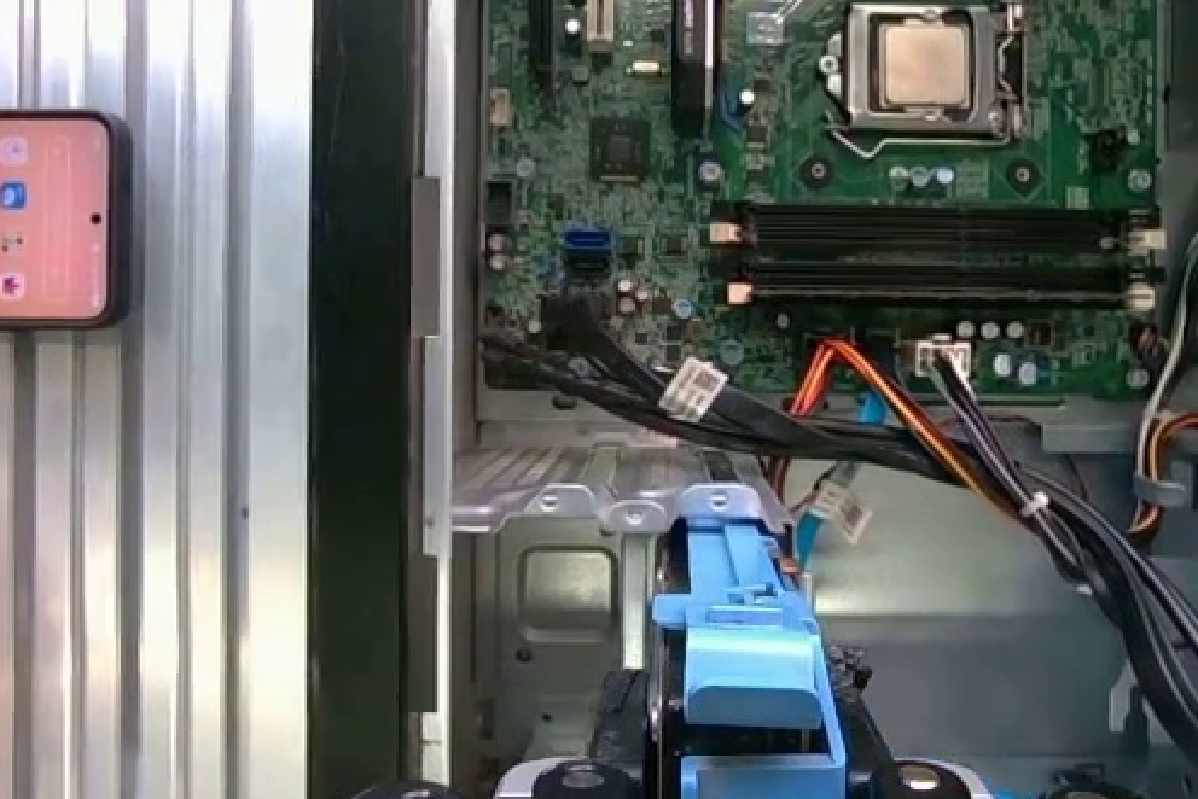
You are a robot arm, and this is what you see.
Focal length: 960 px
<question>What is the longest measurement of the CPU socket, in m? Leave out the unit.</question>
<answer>0.072</answer>
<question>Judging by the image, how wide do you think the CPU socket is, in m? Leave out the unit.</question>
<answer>0.051</answer>
